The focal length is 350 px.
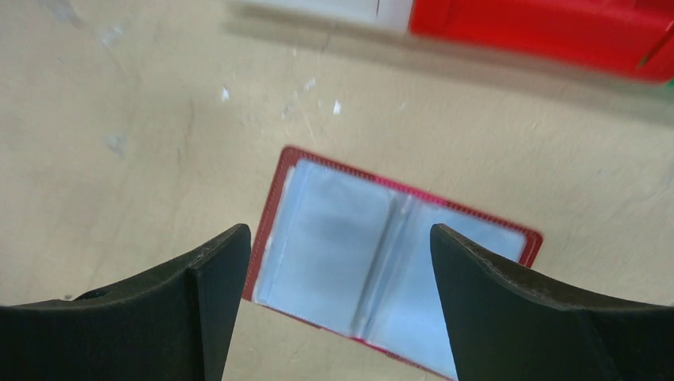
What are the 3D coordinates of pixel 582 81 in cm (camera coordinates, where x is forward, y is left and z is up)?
(18.5, -13.0, 6.3)

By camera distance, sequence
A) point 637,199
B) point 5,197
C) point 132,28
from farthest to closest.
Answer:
point 5,197 > point 132,28 > point 637,199

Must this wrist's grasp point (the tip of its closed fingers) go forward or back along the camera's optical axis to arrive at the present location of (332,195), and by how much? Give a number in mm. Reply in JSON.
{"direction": "forward", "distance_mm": 62}

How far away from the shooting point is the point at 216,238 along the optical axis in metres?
0.123

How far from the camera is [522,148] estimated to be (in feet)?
0.636

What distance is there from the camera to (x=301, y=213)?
0.706ft

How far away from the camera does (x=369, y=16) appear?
0.166m

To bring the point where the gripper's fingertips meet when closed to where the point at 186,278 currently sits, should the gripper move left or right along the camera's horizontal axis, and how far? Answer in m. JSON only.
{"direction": "left", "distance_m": 0.039}

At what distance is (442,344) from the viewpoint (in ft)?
0.690

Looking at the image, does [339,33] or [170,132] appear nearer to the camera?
[339,33]

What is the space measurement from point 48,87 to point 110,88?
0.047 metres

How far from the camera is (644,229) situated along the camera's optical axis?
19.0cm

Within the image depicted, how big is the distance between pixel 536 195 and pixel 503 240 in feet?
0.104

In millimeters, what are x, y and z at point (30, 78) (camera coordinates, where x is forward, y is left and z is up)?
(232, 212, 80)

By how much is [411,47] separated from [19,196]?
0.288 m

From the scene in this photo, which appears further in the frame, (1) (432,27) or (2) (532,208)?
(2) (532,208)

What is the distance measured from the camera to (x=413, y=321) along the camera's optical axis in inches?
8.30

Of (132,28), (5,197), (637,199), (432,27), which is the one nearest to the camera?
(432,27)

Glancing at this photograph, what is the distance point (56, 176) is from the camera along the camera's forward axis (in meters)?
0.238

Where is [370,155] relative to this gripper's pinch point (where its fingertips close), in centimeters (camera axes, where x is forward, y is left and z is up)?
(5.7, -1.8, 4.0)

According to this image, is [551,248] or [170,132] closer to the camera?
[551,248]

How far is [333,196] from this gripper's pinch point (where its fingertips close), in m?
0.064

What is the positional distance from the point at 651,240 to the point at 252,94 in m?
0.245

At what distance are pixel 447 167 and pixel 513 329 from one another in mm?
134

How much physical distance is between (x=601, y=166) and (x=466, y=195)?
0.074 m

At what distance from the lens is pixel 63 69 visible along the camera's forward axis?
22.7 cm

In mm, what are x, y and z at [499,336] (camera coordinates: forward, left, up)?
(85, -39, -35)
